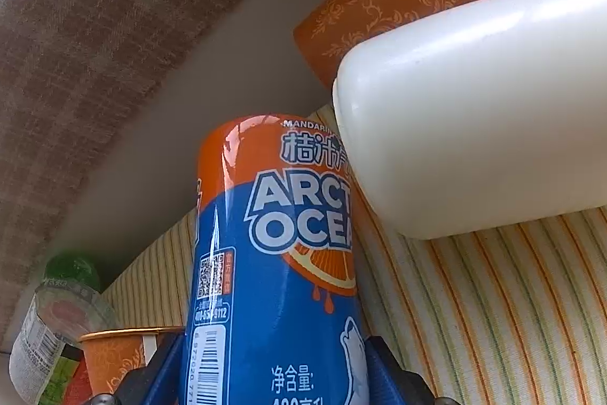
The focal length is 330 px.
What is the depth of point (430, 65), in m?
0.06
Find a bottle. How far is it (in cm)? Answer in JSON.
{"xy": [274, 308], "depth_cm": 8.9}
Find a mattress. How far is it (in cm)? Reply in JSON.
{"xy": [509, 335], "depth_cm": 9.1}
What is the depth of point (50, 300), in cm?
21.0
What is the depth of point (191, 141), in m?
0.23
